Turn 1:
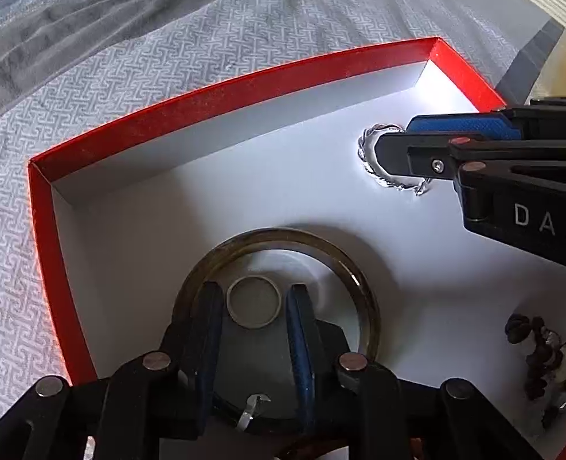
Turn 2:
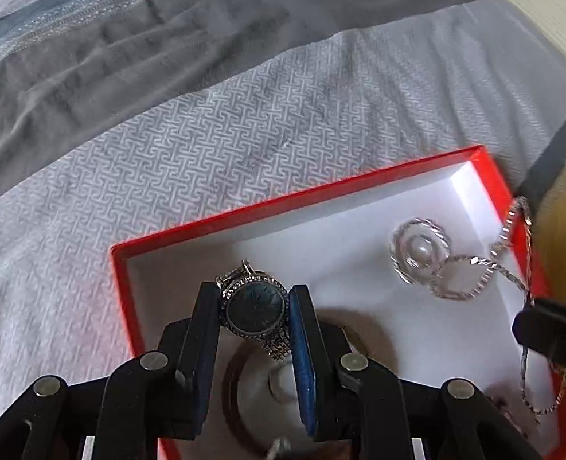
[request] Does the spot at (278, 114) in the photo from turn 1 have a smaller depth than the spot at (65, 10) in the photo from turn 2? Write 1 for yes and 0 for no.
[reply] 1
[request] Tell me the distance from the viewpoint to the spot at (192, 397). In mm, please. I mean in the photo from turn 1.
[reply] 74 mm.
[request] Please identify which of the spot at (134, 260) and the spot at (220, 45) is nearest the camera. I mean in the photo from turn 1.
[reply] The spot at (134, 260).
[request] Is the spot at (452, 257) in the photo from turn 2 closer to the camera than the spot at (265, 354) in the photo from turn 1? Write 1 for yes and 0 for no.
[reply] 0
